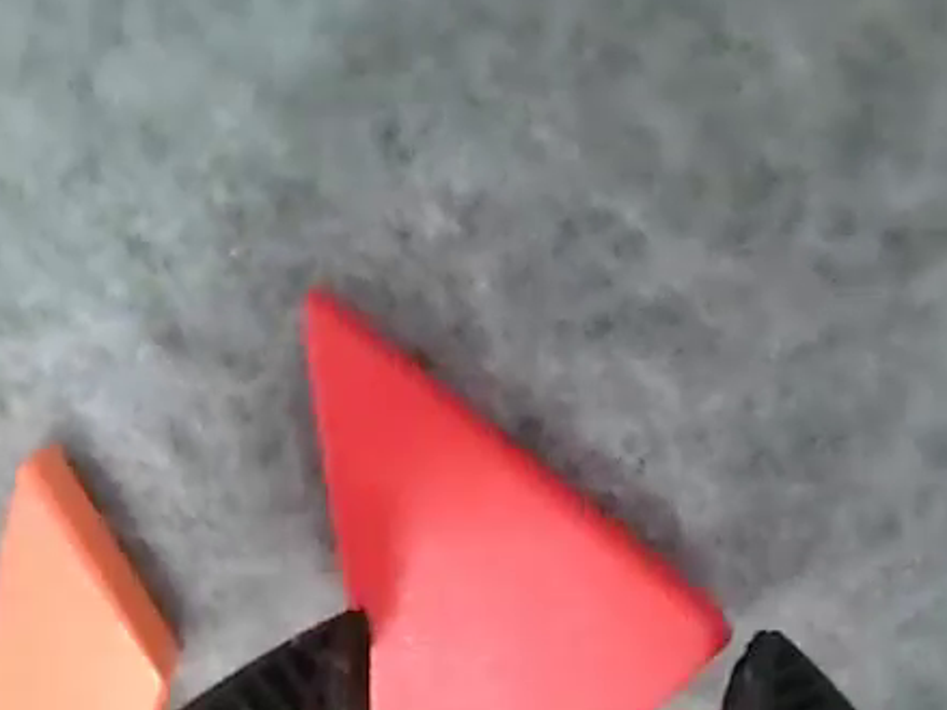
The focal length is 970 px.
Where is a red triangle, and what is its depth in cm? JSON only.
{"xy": [533, 633], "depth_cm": 12.6}
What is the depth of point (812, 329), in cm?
11.8
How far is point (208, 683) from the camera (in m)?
0.144
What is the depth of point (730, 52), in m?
0.107
